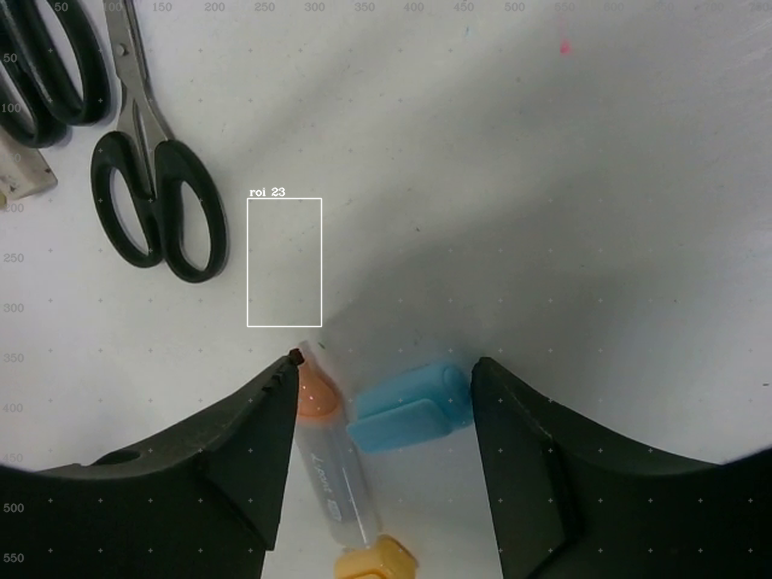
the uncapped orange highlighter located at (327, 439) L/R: left
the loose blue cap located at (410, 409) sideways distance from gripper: right: 0.8 cm
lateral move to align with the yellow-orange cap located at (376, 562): left: 0.5 cm
